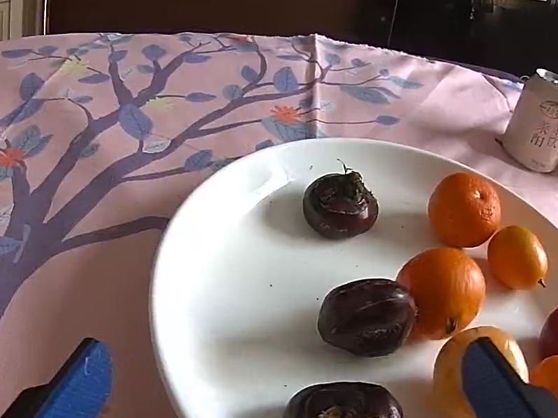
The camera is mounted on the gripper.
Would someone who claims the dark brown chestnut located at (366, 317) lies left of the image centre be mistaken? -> yes
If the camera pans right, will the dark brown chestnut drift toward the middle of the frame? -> yes
